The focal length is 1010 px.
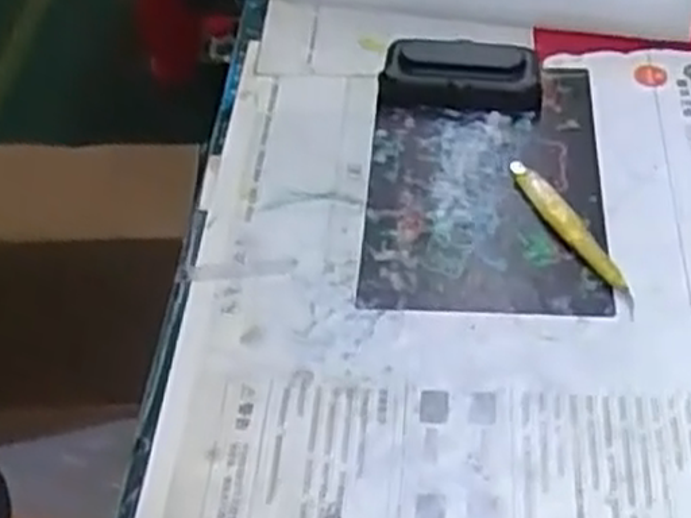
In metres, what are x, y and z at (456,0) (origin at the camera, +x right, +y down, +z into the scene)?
(0.080, -0.187, 0.719)

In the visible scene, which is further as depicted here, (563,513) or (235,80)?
(235,80)

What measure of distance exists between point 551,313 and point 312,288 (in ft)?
0.45

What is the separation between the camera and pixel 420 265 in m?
0.59

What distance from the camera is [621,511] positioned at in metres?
0.48

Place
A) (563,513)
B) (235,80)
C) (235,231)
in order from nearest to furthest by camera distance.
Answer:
(563,513)
(235,231)
(235,80)

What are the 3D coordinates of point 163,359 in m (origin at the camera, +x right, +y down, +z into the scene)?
(-0.098, 0.054, 0.559)

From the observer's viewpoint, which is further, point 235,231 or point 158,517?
point 235,231

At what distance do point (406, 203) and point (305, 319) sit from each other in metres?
0.10

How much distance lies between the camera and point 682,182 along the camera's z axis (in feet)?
2.03

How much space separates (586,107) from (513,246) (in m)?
0.14

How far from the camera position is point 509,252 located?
59.0 cm

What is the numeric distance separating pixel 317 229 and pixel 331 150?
67 mm

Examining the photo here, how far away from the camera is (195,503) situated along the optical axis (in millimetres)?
501

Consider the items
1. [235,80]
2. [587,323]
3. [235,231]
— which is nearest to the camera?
[587,323]

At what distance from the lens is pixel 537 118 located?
26.13 inches

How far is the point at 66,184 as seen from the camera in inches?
52.03

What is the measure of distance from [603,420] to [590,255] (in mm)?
101

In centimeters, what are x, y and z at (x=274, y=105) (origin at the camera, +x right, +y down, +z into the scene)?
(-4.8, -10.5, 69.4)

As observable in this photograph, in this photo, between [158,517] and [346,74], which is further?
[346,74]

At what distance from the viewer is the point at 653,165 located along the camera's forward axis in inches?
24.29

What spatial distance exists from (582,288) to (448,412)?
0.11 metres

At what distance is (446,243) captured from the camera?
60.0cm
